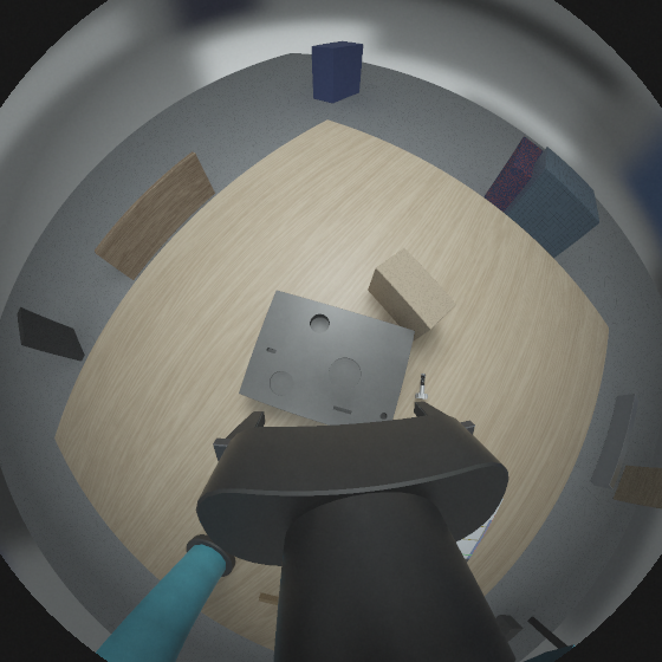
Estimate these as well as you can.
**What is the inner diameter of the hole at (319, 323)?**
1 in

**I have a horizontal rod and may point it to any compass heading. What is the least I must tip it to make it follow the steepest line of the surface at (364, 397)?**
0 degrees

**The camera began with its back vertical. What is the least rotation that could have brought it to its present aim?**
76 degrees

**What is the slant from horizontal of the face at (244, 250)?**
0 degrees

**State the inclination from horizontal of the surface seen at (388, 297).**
90 degrees

